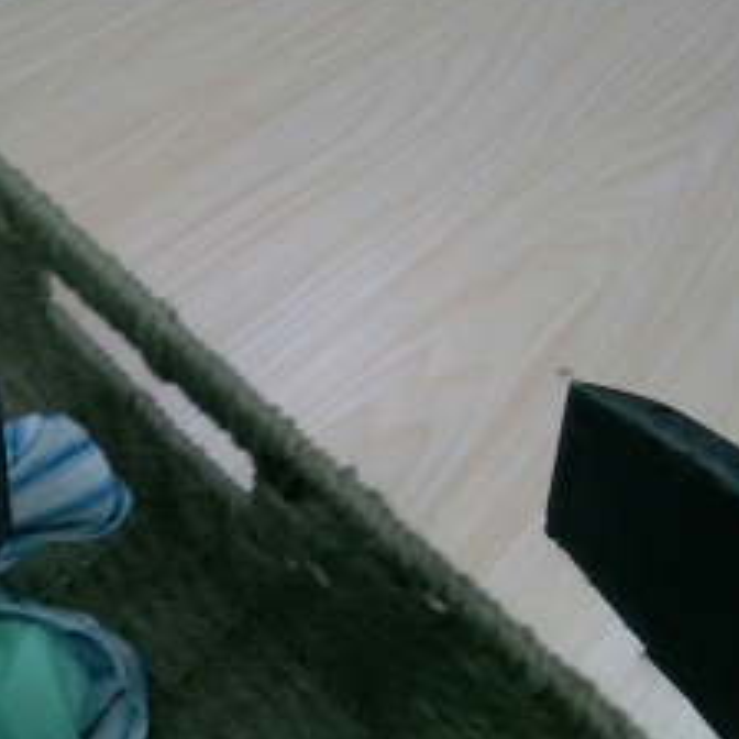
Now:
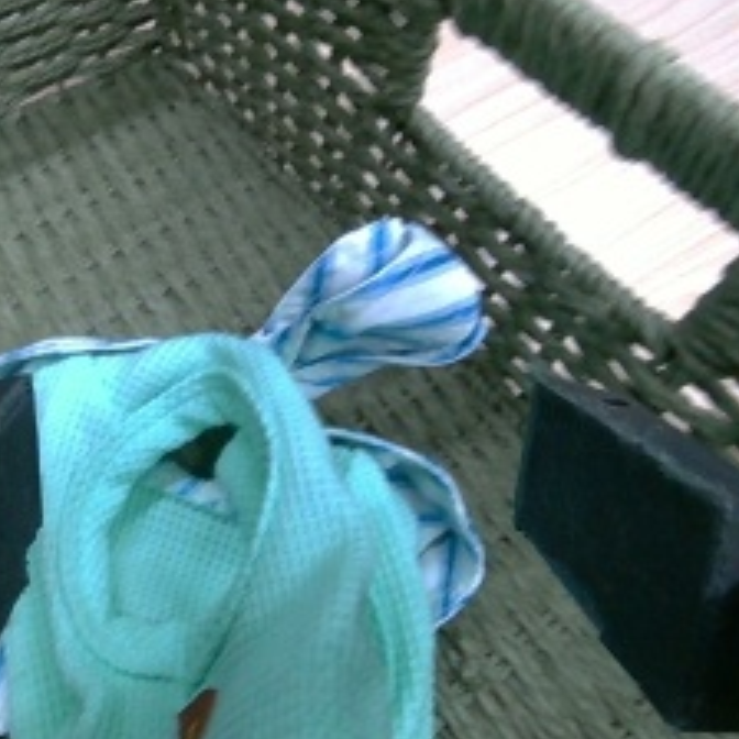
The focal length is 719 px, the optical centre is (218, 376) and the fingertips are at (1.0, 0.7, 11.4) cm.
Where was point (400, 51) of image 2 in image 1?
[17, 267]
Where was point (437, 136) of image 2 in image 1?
[67, 331]
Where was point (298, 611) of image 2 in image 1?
out of view
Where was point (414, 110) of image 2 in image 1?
[48, 306]
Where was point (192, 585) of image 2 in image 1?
out of view
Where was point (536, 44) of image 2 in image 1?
[82, 288]
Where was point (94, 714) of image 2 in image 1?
out of view
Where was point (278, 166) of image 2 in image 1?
out of view
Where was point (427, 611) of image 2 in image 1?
out of view
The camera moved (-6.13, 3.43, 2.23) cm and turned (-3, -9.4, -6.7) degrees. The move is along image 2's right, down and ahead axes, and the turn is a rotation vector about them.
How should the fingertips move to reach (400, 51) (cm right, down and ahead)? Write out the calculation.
Match in image 1: (17, 267)
Lens distortion: small
With the camera's turn undone = (17, 267) rotated by (3, 9.4, 6.7) degrees = (154, 216)
Disparity in x = 154 - 400 = -246 px
Pixels from centre = 154 - 218 = -64 px
Depth = (focal length * move right - pixels from centre * move ahead) / disparity = (719 * (-6.13) - (-64) * 2.23) / (-246) = (-4407.47 - (-142.72)) / (-246) = -4264.75 / (-246) = 17.3 cm
Right of the camera = (x - centre x) * depth / focal length = (400 - 218) * 17.3 / 719 = 4.4 cm
Down from the camera = (y - centre y) * depth / focal length = (51 - 376) * 17.3 / 719 = -7.8 cm
Offset = (right, down, depth) - fingertips = (4.4, -7.8, 17.3) - (1.0, 0.7, 11.4) = (3.4, -8.5, 5.9) cm
Would the fingertips close on that exact spot? no
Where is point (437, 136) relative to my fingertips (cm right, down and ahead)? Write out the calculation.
Match in image 1: (67, 331)
Lens distortion: small
With the camera's turn undone = (67, 331) rotated by (3, 9.4, 6.7) degrees = (195, 284)
Disparity in x = 195 - 437 = -242 px
Pixels from centre = 195 - 218 = -23 px
Depth = (focal length * move right - pixels from centre * move ahead) / disparity = (719 * (-6.13) - (-23) * 2.23) / (-242) = (-4407.47 - (-51.29)) / (-242) = -4356.18 / (-242) = 18.0 cm
Right of the camera = (x - centre x) * depth / focal length = (437 - 218) * 18.0 / 719 = 5.5 cm
Down from the camera = (y - centre y) * depth / focal length = (136 - 376) * 18.0 / 719 = -6.0 cm
Offset = (right, down, depth) - fingertips = (5.5, -6.0, 18.0) - (1.0, 0.7, 11.4) = (4.5, -6.7, 6.6) cm
Would the fingertips close on that exact spot? no
